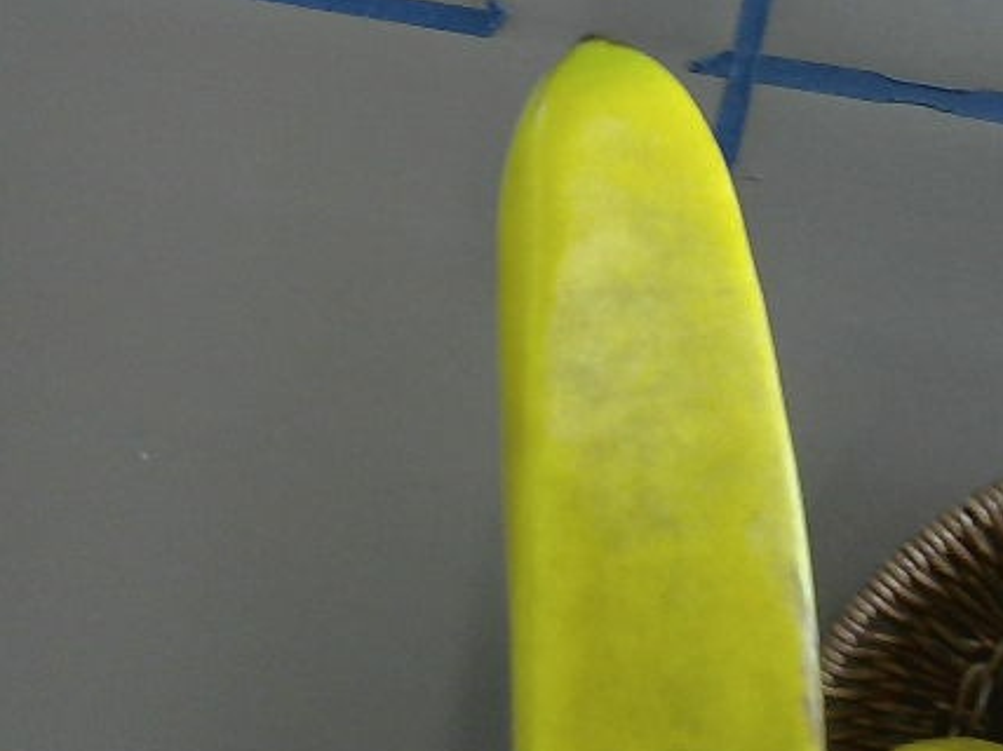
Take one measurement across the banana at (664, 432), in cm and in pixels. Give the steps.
True span ≈ 3.4 cm
Edge pixels: (506, 438), (787, 429)
Span in the image = sqrt((787 - 506)^2 + (438 - 429)^2) = 281 px
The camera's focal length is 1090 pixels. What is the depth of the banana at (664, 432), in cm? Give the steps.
Depth = focal length * true span / span in the image = 1090 * 3.4 / 281 = 13.2 cm
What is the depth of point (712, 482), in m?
0.126
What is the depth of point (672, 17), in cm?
37.9
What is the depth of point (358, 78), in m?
0.401
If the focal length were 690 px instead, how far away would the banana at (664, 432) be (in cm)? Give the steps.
Depth = focal length * true span / span in the image = 690 * 3.4 / 281 = 8.3 cm
